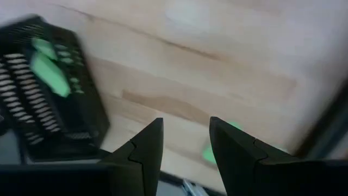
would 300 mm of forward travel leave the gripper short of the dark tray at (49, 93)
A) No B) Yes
A)
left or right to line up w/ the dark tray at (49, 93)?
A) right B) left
B)
